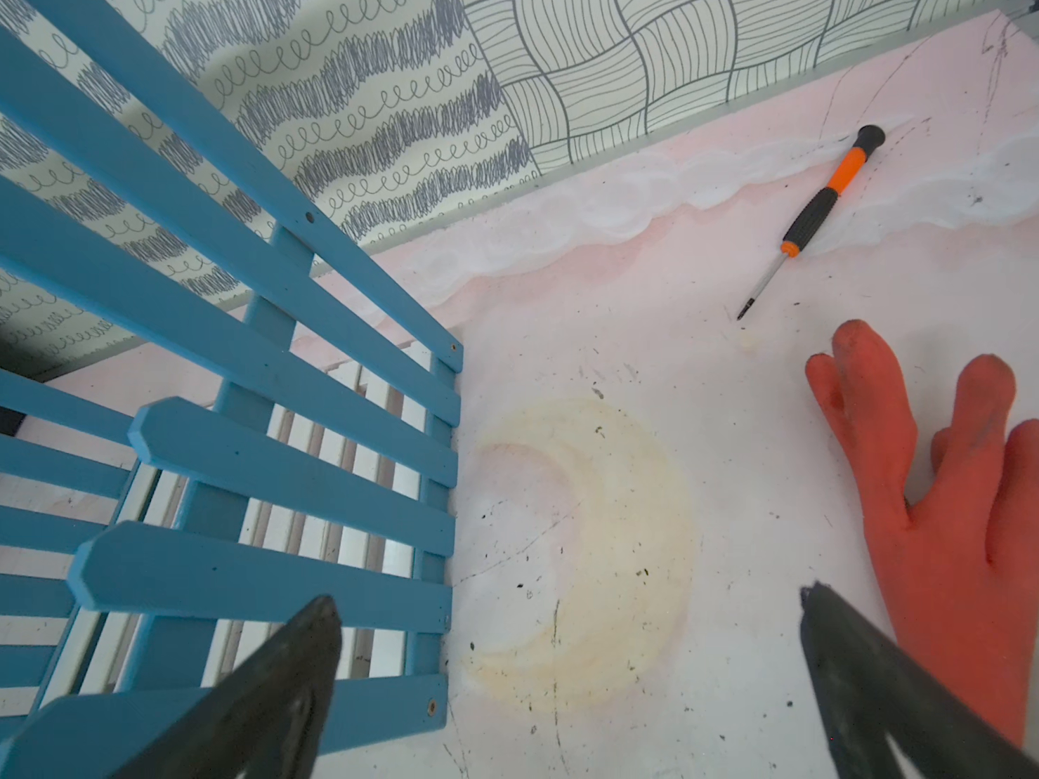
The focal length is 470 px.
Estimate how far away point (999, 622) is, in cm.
16.0
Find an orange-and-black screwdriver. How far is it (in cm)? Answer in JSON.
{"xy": [817, 209], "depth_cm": 28.0}
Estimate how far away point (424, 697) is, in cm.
22.4
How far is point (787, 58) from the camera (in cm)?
36.7
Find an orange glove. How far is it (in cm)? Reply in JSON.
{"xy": [957, 548], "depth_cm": 17.3}
